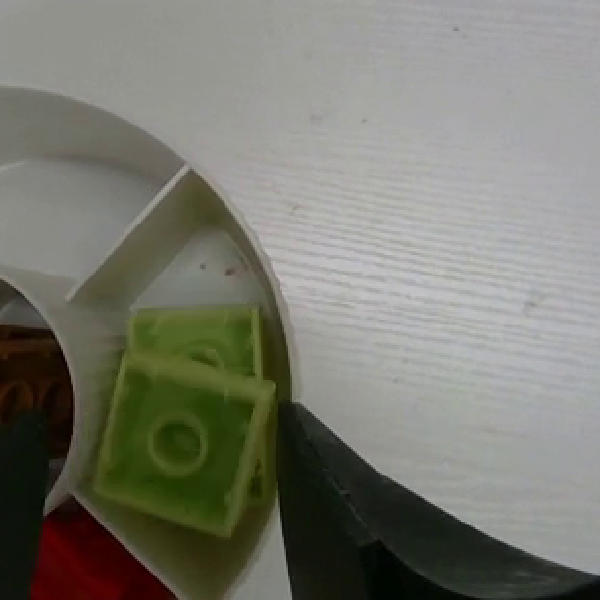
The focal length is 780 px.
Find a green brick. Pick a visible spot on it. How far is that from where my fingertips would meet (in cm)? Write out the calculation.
Where the fingertips would meet: at (161, 423), depth ≈ 14.9 cm
Green brick: at (187, 426), depth ≈ 17.1 cm
Forward = object depth - fingertip depth = 17.1 - 14.9 = 2.2 cm
Right of the fingertips ≈ 0.5 cm
Down from the fingertips ≈ 0.3 cm
Total distance = √(forward² + right² + down²) = √(2.2² + 0.5² + 0.3²) = 2.3 cm
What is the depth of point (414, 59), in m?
0.261
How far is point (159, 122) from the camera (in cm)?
27.1
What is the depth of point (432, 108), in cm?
26.0
